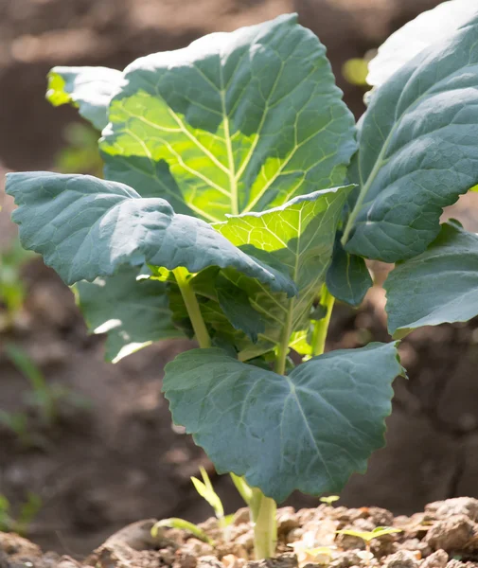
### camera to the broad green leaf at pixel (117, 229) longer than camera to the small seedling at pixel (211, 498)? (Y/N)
N

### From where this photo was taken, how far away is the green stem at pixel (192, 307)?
It's about 48.8 centimeters away.

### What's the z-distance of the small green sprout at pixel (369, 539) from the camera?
Roughly 50.0 centimeters.

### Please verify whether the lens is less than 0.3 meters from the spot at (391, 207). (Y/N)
N

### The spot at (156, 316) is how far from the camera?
Maybe 54.7 centimeters.

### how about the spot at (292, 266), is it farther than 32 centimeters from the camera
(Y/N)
Y

